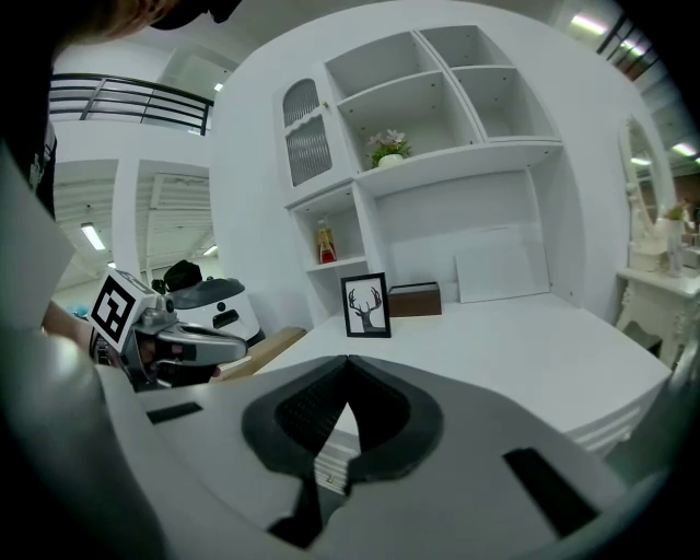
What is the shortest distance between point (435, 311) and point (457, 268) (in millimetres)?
210

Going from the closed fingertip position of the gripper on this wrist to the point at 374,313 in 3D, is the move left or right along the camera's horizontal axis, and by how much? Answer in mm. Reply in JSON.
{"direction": "right", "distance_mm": 83}

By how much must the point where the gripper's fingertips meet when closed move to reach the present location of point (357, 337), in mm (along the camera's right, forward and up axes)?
(29, 426, -150)

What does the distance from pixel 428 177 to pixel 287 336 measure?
997 mm

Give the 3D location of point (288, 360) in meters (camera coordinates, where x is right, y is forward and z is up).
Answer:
(-0.188, 0.450, -0.253)

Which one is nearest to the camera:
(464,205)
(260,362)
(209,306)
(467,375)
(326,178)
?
(467,375)

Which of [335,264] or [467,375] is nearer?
[467,375]

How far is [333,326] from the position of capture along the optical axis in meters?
0.652

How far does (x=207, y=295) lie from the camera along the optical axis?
74.5 cm

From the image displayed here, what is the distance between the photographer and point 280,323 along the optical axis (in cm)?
114.4

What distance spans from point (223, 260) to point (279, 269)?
0.873 meters

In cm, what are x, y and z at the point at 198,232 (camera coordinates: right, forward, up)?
(-325.3, 273.3, 94.8)

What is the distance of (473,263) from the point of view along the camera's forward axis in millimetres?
575

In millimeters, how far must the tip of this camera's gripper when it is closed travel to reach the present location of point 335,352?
394

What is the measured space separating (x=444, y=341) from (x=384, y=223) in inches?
21.01

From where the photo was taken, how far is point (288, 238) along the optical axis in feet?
3.178

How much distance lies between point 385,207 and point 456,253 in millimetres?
364

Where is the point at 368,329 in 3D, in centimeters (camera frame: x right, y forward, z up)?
(5.7, 51.9, -17.2)

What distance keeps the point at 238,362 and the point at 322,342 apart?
0.442 meters

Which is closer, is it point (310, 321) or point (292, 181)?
point (292, 181)

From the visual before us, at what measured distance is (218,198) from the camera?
51.63 inches

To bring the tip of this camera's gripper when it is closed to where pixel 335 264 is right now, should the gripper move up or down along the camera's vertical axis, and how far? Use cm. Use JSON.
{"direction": "up", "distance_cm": 9.7}

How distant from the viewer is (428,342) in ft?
1.350

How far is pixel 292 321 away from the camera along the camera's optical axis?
1.079 metres

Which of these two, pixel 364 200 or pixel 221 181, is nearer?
pixel 364 200

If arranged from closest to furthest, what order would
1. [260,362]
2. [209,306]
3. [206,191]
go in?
1. [260,362]
2. [209,306]
3. [206,191]

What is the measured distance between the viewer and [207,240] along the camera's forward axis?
118.76 inches
